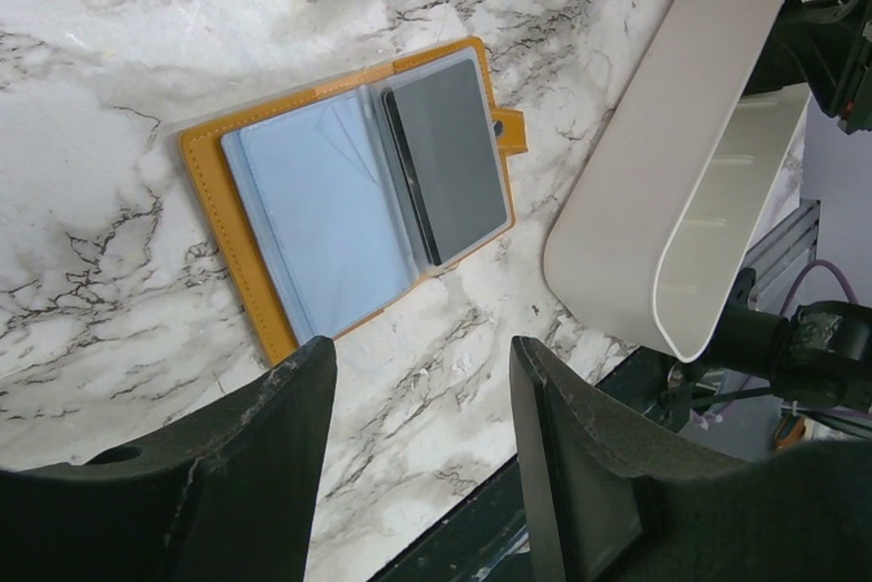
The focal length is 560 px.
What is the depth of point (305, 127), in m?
0.216
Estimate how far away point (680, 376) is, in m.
0.521
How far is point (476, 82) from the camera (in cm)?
26.6
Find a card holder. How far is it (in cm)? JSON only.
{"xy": [323, 192], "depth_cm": 22.7}
